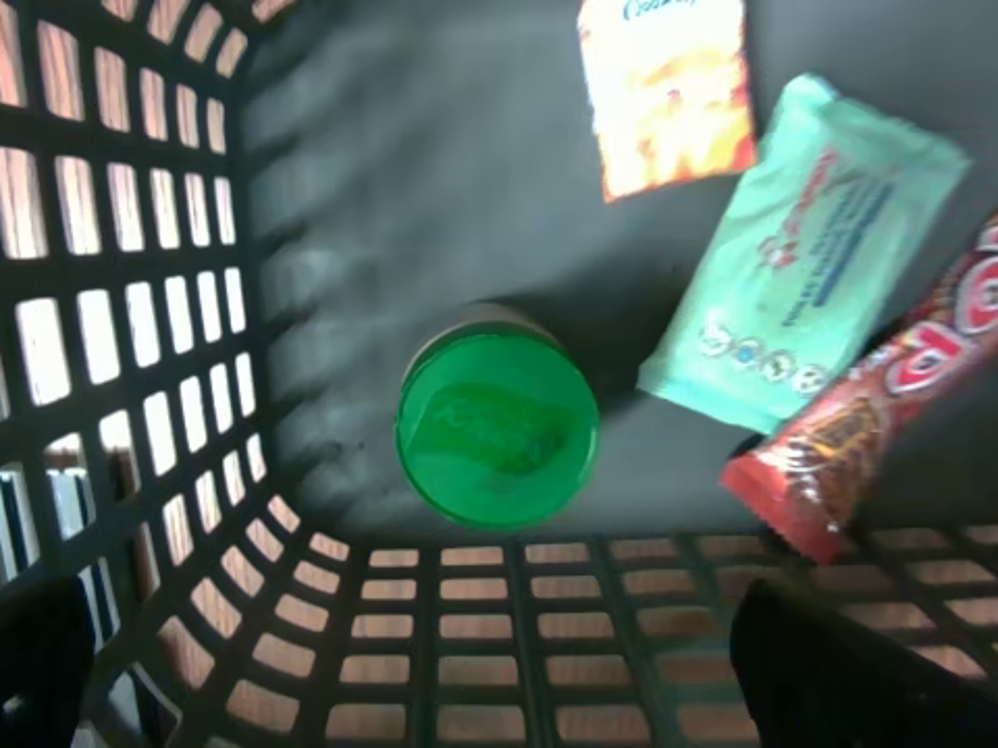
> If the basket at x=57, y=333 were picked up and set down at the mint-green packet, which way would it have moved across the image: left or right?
right
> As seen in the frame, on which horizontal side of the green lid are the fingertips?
left
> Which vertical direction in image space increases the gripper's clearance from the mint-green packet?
down
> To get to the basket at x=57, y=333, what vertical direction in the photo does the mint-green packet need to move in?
down
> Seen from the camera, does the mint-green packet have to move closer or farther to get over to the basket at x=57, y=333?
closer
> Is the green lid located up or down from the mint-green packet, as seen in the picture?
down
